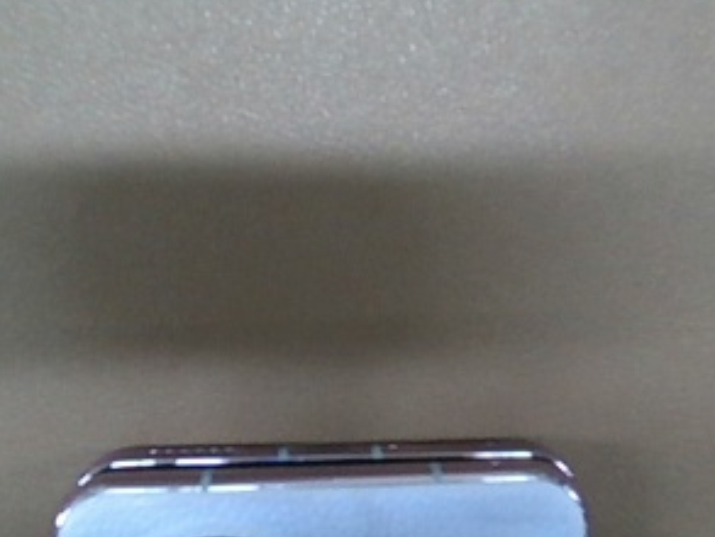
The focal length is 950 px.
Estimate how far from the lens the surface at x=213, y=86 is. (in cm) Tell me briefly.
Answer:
Roughly 13.2 centimeters from the viewpoint.
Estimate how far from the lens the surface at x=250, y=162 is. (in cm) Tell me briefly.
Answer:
Roughly 13.4 centimeters from the viewpoint.
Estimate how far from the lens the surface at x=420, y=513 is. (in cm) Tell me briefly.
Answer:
Roughly 13.1 centimeters from the viewpoint.
